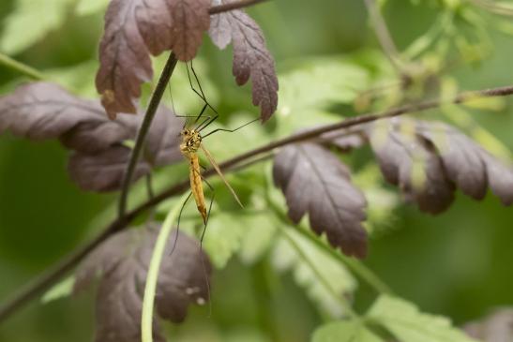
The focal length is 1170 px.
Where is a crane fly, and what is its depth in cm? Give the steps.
Pixel: (197, 145)
Edge pixels: (191, 63), (206, 222)
Size in the image = √((206 − 191)² + (222 − 63)²) = 160 px
Actual size ≈ 3.1 cm
Distance = focal length × actual size ÷ size in the image = 1170 × 3.1 ÷ 160 = 22.7 cm
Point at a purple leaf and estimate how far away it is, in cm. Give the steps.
Pixel: (132, 279)
Edge pixels: (76, 291), (208, 260)
Size in the image = √((208 − 76)² + (291 − 260)²) = 136 px
Actual size ≈ 2.6 cm
Distance = focal length × actual size ÷ size in the image = 1170 × 2.6 ÷ 136 = 22.4 cm
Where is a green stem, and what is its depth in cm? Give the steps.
Pixel: (338, 255)
Edge pixels: (267, 201), (391, 293)
Size in the image = √((391 − 267)² + (293 − 201)²) = 154 px
Actual size ≈ 3.7 cm
Distance = focal length × actual size ÷ size in the image = 1170 × 3.7 ÷ 154 = 28.1 cm
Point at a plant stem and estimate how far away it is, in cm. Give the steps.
Pixel: (144, 131)
Edge pixels: (118, 215), (173, 52)
Size in the image = √((173 − 118)² + (215 − 52)²) = 172 px
Actual size ≈ 3.2 cm
Distance = focal length × actual size ÷ size in the image = 1170 × 3.2 ÷ 172 = 21.8 cm
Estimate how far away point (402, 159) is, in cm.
24.0
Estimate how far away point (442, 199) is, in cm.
23.9
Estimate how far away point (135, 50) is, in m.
0.195
